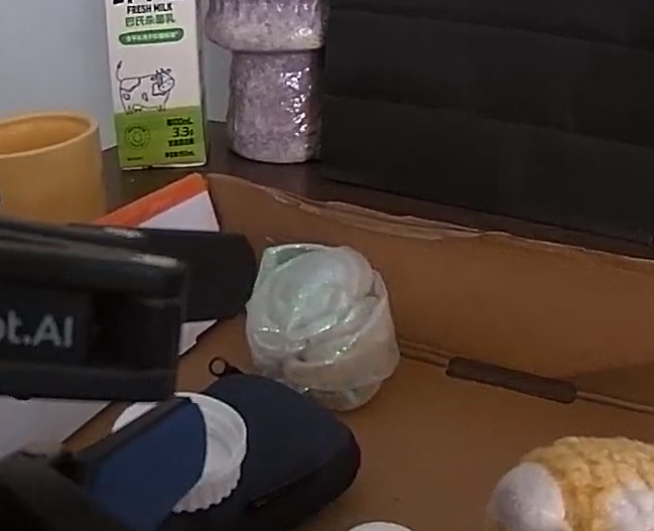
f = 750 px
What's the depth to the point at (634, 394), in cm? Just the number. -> 29.6
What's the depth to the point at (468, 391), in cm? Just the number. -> 31.6
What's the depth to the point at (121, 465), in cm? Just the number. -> 10.8
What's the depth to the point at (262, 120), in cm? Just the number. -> 59.4
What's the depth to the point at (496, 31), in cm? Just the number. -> 46.6
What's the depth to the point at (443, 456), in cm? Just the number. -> 28.0
